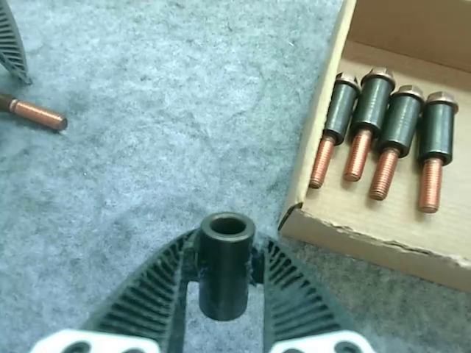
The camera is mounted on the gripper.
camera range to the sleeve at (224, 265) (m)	0.11
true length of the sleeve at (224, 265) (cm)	4
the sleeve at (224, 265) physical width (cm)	2
